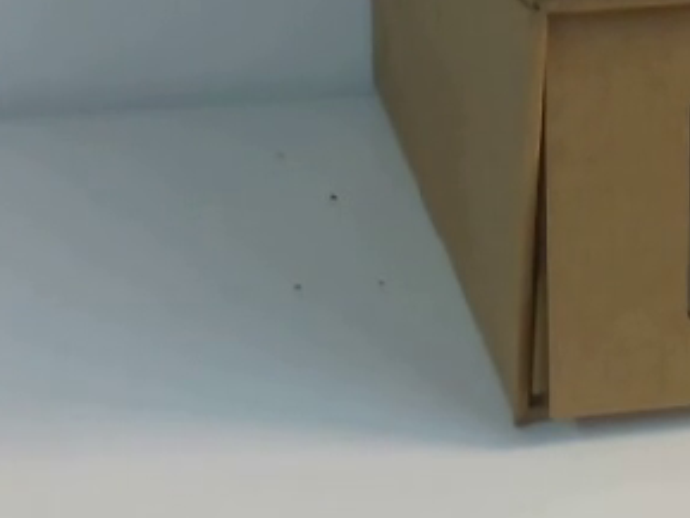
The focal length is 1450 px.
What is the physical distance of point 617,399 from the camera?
47.9cm

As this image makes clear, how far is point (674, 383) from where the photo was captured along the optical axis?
477 mm

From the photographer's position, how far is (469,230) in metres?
0.551

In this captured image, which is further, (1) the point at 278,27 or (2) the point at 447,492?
(1) the point at 278,27

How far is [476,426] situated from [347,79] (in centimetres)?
33.3

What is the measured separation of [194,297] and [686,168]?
228 millimetres

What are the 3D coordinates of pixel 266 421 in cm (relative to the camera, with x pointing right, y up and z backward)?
(-2.7, -5.6, -50.5)

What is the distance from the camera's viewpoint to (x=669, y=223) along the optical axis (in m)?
0.450

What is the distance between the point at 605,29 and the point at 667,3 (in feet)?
0.063

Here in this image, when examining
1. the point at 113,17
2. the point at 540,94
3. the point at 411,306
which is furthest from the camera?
the point at 113,17

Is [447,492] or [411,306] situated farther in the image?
[411,306]

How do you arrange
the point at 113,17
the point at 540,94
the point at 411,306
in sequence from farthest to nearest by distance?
1. the point at 113,17
2. the point at 411,306
3. the point at 540,94

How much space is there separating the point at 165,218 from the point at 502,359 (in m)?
0.215

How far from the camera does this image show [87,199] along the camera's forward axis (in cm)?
68.9

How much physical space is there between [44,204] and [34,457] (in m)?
0.216

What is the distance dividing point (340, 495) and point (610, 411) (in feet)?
0.311

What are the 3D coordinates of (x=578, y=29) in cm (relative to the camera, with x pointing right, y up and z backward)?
(6.8, 6.6, -41.7)

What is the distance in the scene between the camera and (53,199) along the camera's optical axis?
0.691 meters

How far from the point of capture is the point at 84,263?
62.8 centimetres

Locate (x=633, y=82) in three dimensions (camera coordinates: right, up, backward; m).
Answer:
(0.085, 0.052, -0.426)

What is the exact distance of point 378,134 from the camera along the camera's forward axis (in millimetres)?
743

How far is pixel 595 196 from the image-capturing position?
444 millimetres

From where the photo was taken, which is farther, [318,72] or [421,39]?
[318,72]
